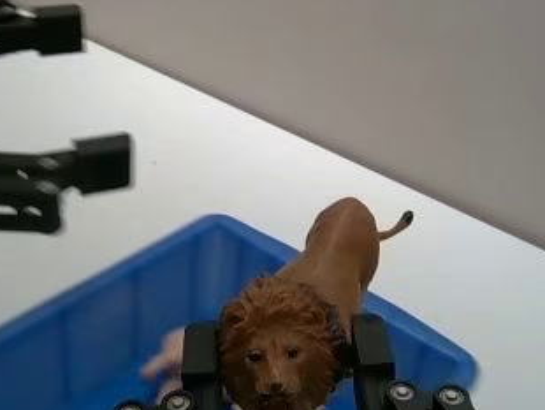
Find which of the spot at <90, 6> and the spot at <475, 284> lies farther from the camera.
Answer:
The spot at <90, 6>.
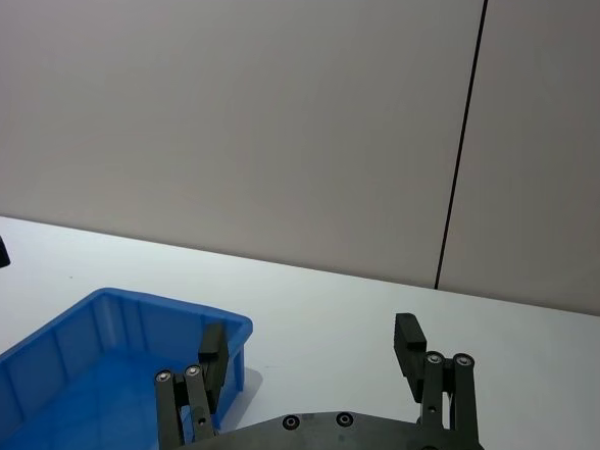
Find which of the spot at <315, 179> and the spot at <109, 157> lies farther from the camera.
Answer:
The spot at <109, 157>.
